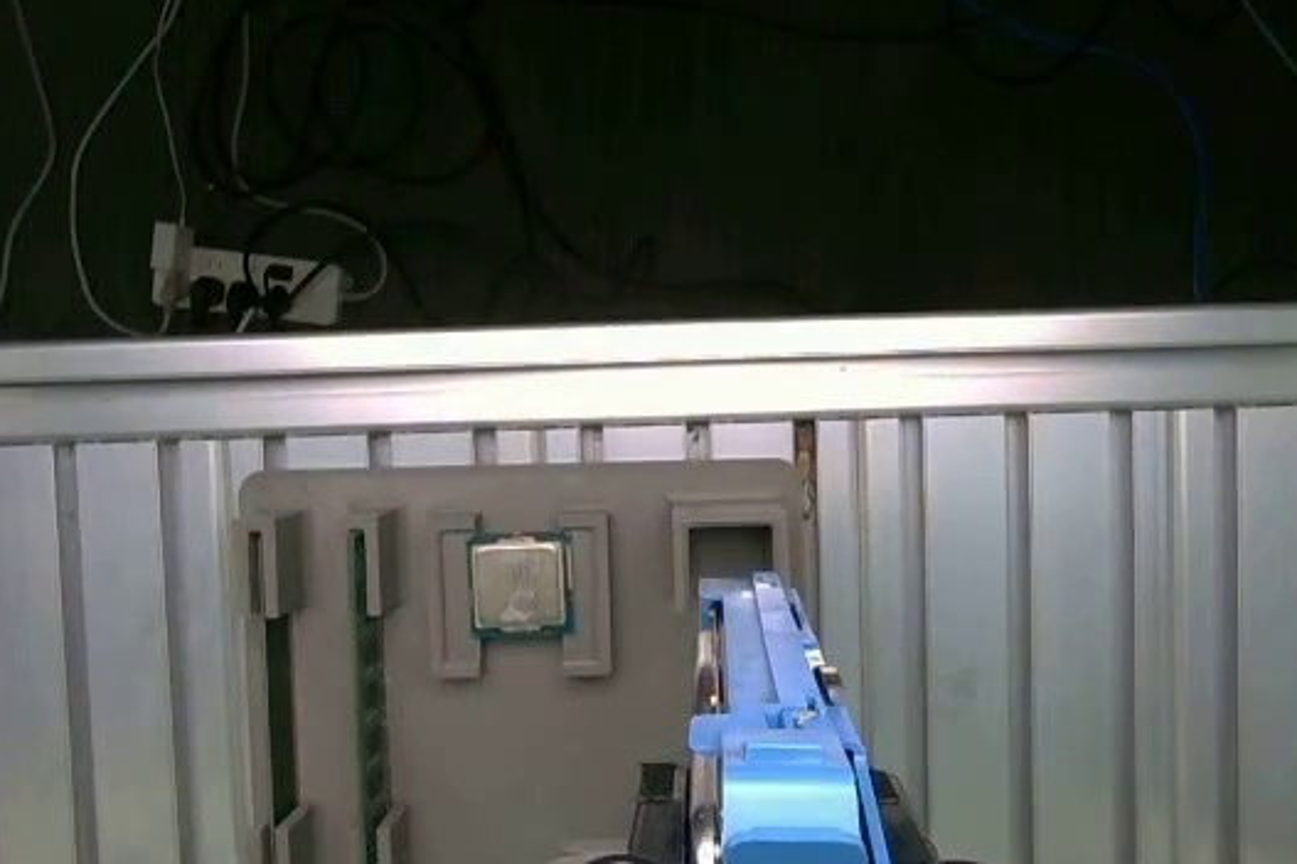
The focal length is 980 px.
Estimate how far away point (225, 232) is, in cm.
118.4
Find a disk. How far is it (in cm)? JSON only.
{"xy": [756, 668], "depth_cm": 17.2}
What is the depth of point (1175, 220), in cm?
119.2
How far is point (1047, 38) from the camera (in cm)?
117.8
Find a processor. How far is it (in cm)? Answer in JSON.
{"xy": [518, 584], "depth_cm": 34.6}
